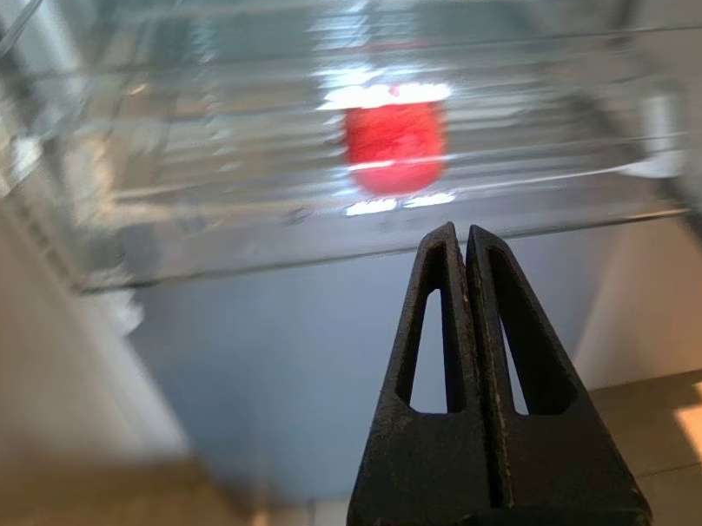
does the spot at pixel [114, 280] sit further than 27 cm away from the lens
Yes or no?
Yes.
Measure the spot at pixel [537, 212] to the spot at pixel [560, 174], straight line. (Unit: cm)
3.4 cm.
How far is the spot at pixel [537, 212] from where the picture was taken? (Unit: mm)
425 mm.
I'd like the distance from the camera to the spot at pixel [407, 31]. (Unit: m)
0.601 m.
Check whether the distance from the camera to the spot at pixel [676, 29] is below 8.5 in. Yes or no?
No.
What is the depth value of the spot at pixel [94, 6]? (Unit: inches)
20.7 in.
